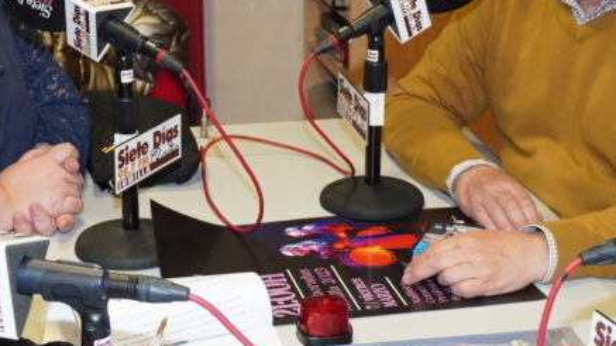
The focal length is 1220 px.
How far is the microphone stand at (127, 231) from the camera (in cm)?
172.6
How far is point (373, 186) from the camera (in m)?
1.891
